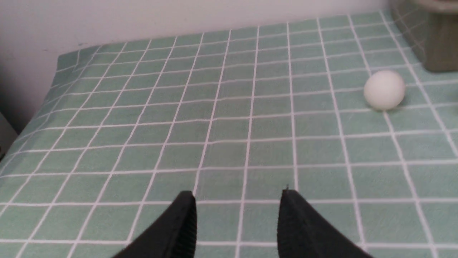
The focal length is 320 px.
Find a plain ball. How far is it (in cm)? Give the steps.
Location: (385, 85)
Opposite edges: (384, 70), (384, 110)
Span in the image = 110 − 70 = 40 px
Physical span ≈ 4.2 cm
Distance = focal length × physical span ÷ span in the image = 320 × 4.2 ÷ 40 = 33.6 cm
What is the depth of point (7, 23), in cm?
59.1
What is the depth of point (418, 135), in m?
0.322
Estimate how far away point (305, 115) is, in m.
0.369
